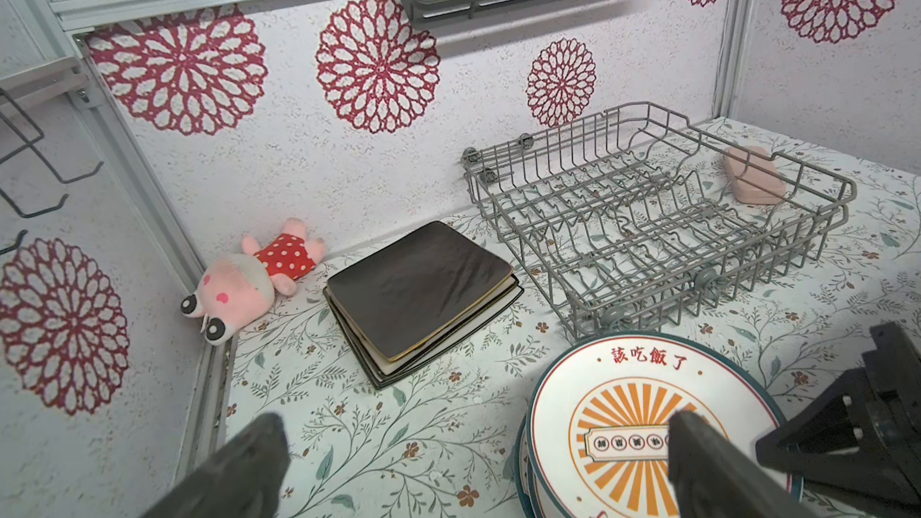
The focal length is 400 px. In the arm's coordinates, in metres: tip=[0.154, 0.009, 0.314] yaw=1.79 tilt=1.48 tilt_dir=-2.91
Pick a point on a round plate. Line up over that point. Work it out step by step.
Round plate: at (612, 389)
Spot straight below the gripper: below the picture
Error right in the picture ≈ 0.090 m
Error up in the picture ≈ 0.159 m
Picture right, in the arm's axes = (cos(yaw), sin(yaw)) = (cos(1.79), sin(1.79)) = (-0.217, 0.976)
Picture up, in the arm's axes = (-sin(yaw), cos(yaw)) = (-0.976, -0.217)
Move = error right · picture right + error up · picture up = 0.090 · (-0.217, 0.976) + 0.159 · (-0.976, -0.217) = (-0.175, 0.053) m
Goal = tip + move = (0.154, 0.009) + (-0.175, 0.053) = (-0.021, 0.062) m
Length of the move = √((-0.175)² + 0.053²) = 0.183 m
Lined up to begin with (within 0.02 m)? 0.183 ≥ 0.02, so no
